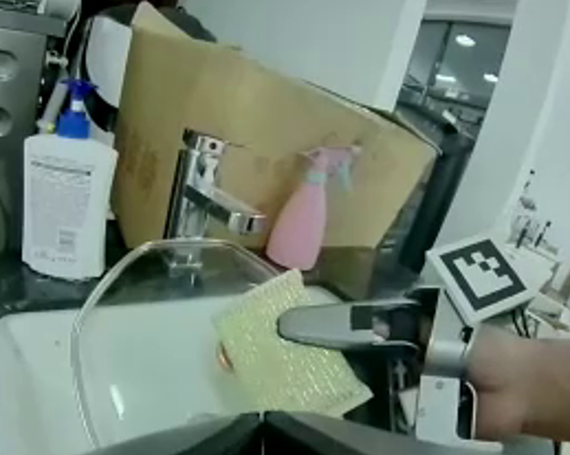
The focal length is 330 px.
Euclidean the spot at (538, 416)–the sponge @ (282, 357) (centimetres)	19
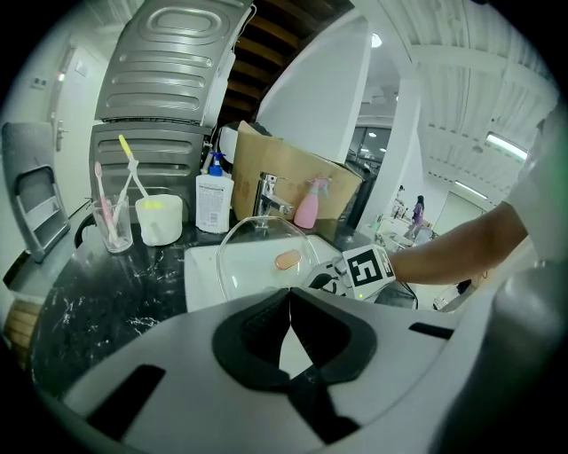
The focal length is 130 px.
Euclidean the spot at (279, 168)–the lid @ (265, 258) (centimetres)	29
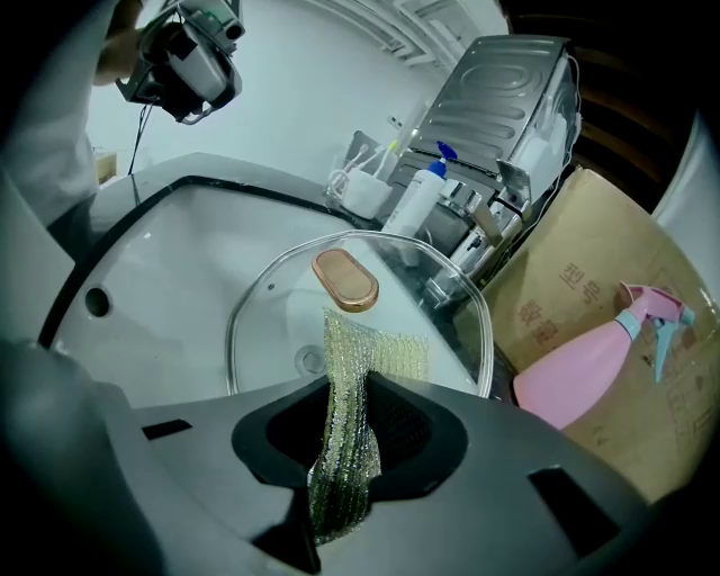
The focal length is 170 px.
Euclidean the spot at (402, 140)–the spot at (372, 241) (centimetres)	245
